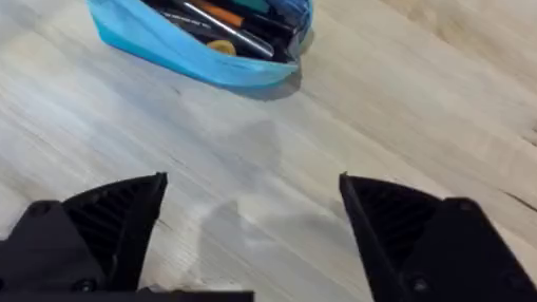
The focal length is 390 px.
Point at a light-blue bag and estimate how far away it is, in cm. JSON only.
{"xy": [133, 27], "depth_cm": 38.2}
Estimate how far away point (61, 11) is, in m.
0.440
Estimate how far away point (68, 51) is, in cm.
43.4
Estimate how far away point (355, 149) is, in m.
0.414
